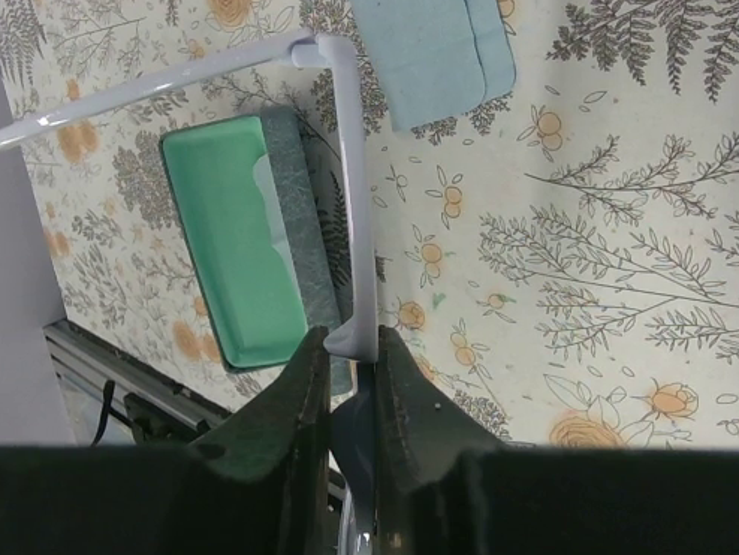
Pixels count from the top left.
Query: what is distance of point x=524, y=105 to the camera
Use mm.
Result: 256 mm
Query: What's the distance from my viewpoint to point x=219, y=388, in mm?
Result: 520 mm
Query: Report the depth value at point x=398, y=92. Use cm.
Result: 29.3 cm
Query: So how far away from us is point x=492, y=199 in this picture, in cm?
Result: 28.3 cm
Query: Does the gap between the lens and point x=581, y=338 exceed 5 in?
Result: Yes
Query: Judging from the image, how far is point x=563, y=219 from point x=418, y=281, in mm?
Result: 94 mm
